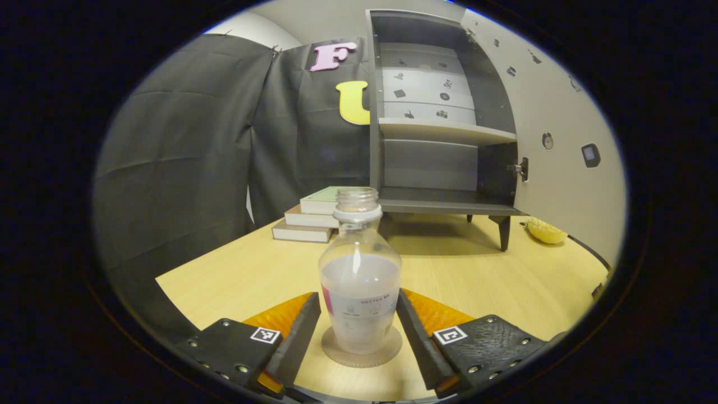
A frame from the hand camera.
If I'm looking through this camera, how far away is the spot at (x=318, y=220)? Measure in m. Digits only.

0.534

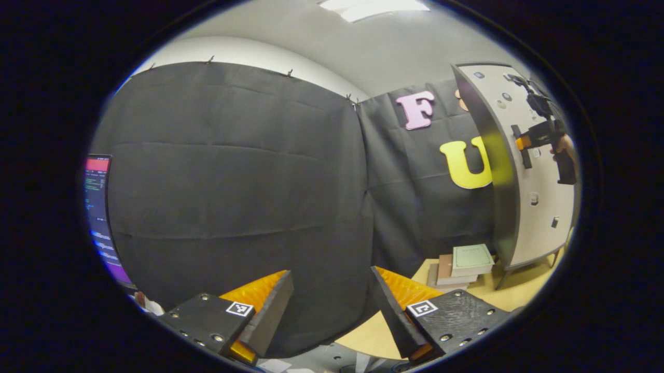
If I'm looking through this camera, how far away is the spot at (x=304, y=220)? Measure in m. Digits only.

0.745

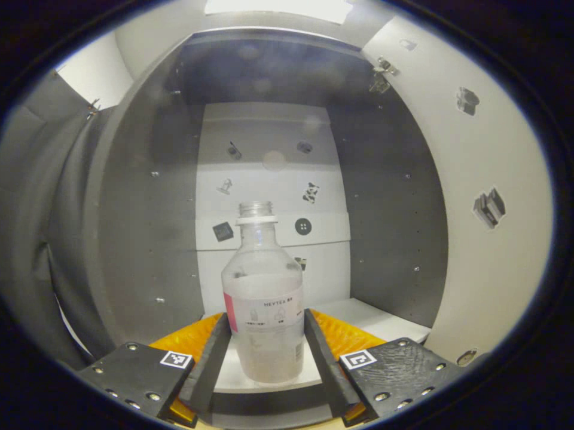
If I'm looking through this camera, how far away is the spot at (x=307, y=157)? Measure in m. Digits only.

0.482

